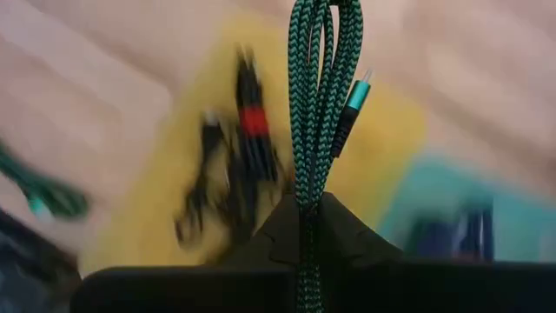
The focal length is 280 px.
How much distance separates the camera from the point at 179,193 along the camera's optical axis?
0.951 ft

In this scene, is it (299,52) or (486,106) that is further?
(486,106)

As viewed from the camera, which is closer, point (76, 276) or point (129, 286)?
point (129, 286)

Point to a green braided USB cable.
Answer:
[317,103]

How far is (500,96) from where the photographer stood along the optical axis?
0.970 ft

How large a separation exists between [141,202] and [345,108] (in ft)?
0.838

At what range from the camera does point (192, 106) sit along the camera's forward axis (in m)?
0.296

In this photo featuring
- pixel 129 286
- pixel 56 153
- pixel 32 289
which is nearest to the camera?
pixel 129 286

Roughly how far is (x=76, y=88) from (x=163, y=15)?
12.1 centimetres

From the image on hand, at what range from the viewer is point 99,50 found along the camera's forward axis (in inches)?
11.86

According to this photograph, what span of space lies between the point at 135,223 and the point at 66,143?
11.2 centimetres

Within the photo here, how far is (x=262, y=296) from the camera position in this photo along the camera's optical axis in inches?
1.42

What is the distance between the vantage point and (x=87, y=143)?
29.5cm

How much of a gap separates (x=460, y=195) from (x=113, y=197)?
0.359 meters

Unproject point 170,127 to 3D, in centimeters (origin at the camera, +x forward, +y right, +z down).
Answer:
(29.5, -10.9, -3.3)

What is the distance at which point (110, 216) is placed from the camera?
0.290 meters

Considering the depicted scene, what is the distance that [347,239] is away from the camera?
0.070 m

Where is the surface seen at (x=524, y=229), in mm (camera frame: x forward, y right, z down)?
(286, 255, 72)
